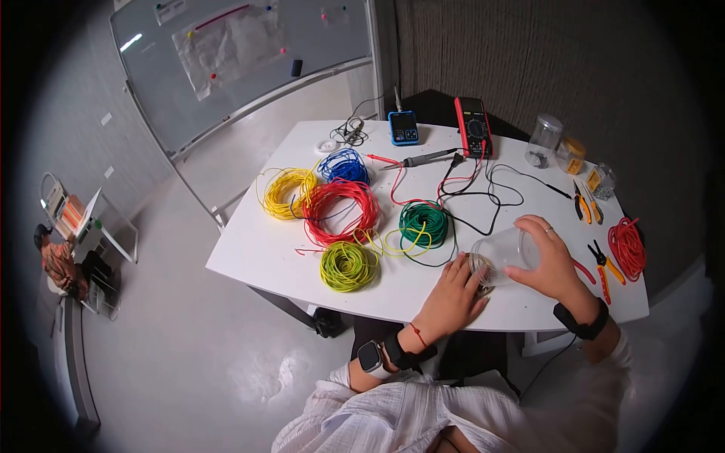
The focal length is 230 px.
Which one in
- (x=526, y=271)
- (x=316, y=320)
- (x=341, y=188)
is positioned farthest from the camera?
(x=316, y=320)

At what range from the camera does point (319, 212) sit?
1.601 feet

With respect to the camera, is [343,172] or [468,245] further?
[343,172]

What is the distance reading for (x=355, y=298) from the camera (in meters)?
0.38

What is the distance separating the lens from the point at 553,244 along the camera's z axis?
0.22 meters

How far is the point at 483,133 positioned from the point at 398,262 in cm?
42.0

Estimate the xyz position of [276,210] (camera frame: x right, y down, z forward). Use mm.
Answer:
(-200, -32, 488)

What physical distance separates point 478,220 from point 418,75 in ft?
5.01

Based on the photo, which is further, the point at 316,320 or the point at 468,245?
the point at 316,320

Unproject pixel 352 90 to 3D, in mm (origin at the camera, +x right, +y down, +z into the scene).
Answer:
(-118, -1186, 1793)

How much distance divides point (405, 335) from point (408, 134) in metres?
0.49

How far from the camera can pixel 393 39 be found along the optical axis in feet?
3.90

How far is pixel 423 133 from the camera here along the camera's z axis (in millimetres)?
629

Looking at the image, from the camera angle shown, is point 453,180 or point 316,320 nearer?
point 453,180

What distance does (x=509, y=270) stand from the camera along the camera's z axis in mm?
253

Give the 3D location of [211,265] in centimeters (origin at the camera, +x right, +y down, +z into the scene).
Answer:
(-34.5, 9.0, 42.8)

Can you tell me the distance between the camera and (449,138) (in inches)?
24.15

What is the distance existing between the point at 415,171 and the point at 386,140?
0.15 meters

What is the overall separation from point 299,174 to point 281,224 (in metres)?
0.13

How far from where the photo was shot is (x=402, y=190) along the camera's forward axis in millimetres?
509

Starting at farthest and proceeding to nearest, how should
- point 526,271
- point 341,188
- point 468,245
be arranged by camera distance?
point 341,188
point 468,245
point 526,271

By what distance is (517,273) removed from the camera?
0.804 feet

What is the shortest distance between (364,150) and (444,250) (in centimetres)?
35.2
